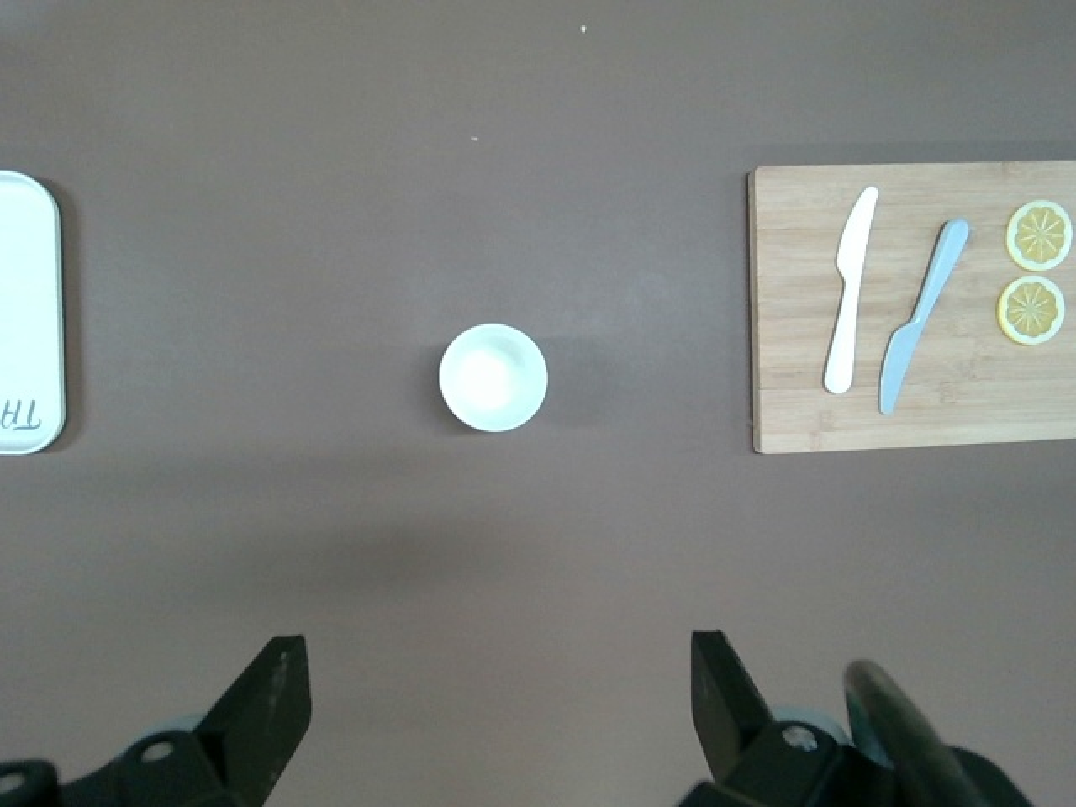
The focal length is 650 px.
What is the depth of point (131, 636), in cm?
53.5
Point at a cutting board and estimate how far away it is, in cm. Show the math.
Pixel: (977, 387)
Edges: (911, 165), (917, 444)
Size in the image = √((917 - 911)² + (444 - 165)²) = 279 px
True size ≈ 23.6 cm
Depth = focal length × true size / size in the image = 650 × 23.6 / 279 = 55.0 cm
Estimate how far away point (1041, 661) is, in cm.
58.7
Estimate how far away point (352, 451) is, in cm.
53.8
